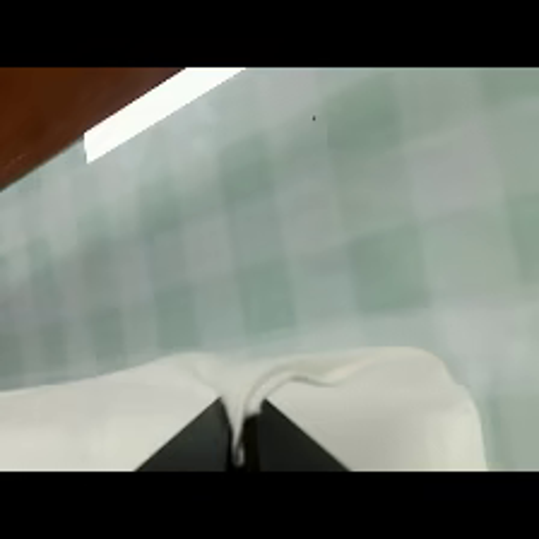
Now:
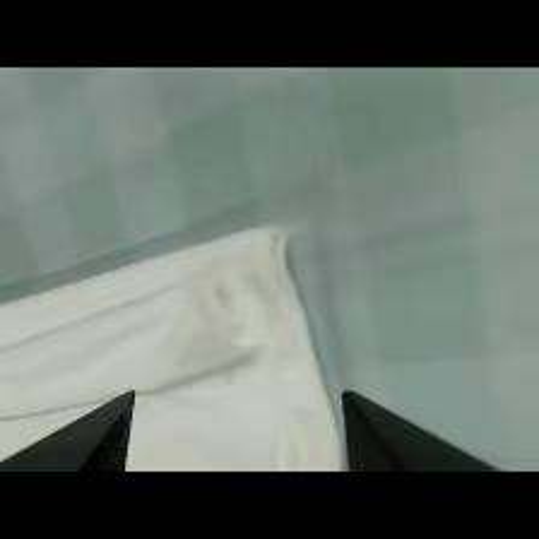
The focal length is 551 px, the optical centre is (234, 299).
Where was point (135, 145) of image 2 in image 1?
[318, 240]
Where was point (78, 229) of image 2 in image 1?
[244, 306]
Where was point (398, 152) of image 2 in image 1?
out of view
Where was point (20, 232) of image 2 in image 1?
[185, 302]
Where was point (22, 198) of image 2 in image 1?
[194, 273]
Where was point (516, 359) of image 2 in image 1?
out of view
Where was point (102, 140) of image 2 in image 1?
[285, 233]
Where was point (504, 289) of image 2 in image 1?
out of view
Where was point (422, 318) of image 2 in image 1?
out of view
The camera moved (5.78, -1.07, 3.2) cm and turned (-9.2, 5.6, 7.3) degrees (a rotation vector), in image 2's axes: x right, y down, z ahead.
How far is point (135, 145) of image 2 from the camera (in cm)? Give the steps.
Same point in image 1: (318, 240)
Lens distortion: small
With the camera's turn undone = (318, 240) rotated by (9.2, -5.6, -7.3) degrees = (251, 142)
Disparity in x = 251 − 135 = 116 px
Pixels from centre = 251 − 234 = 17 px
Depth = (focal length × move right − pixels from centre × move ahead) ÷ disparity = (551 × 5.78 − 17 × 3.2) ÷ 116 = (3184.78 − 54.4) ÷ 116 = 3130.38 ÷ 116 = 27.0 cm
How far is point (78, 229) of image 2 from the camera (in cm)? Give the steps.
Same point in image 1: (244, 306)
Lens distortion: small
With the camera's turn undone = (244, 306) rotated by (9.2, -5.6, -7.3) degrees = (185, 219)
Disparity in x = 185 − 78 = 107 px
Pixels from centre = 185 − 234 = -49 px
Depth = (focal length × move right − pixels from centre × move ahead) ÷ disparity = (551 × 5.78 − (-49) × 3.2) ÷ 107 = (3184.78 − (-156.8)) ÷ 107 = 3341.58 ÷ 107 = 31.2 cm
